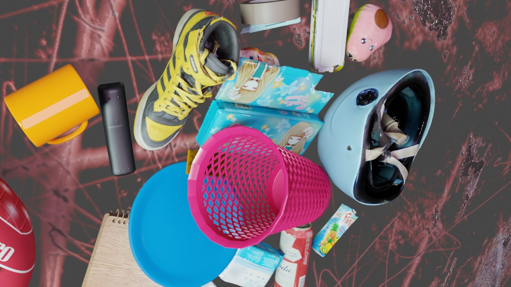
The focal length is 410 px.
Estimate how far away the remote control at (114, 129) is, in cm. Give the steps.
Edge pixels: (110, 82), (124, 175)
Real size across the line of sight ≈ 14.7 cm
Size in pixels = sqrt((124 - 110)^2 + (175 - 82)^2) = 94 px
Distance = focal length * real size / size in pixels = 410 * 14.7 / 94 = 64.1 cm
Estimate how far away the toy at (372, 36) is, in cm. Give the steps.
Edge pixels: (365, 4), (365, 60)
Real size across the line of sight ≈ 10.7 cm
Size in pixels = 60 - 4 = 56 px
Distance = focal length * real size / size in pixels = 410 * 10.7 / 56 = 78.3 cm
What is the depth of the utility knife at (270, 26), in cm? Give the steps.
Edge pixels: (241, 30), (300, 21)
Real size across the line of sight ≈ 10.3 cm
Size in pixels = sqrt((300 - 241)^2 + (30 - 21)^2) = 60 px
Distance = focal length * real size / size in pixels = 410 * 10.3 / 60 = 70.4 cm
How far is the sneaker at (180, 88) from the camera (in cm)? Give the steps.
Edge pixels: (222, 16), (156, 150)
Real size across the line of sight ≈ 22.5 cm
Size in pixels = sqrt((222 - 156)^2 + (150 - 16)^2) = 149 px
Distance = focal length * real size / size in pixels = 410 * 22.5 / 149 = 61.9 cm
